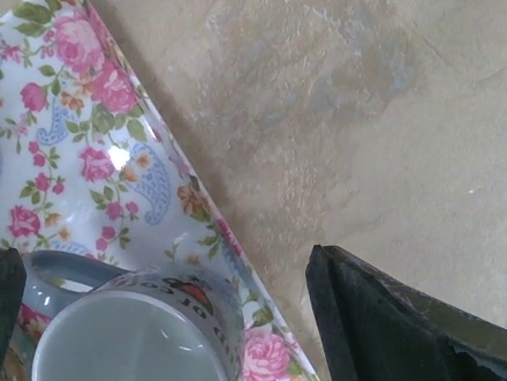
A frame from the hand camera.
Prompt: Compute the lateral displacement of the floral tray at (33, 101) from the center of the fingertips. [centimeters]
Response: Around 7.5 cm left.

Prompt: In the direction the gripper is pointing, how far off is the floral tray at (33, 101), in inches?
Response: That'd be 4.8 in.

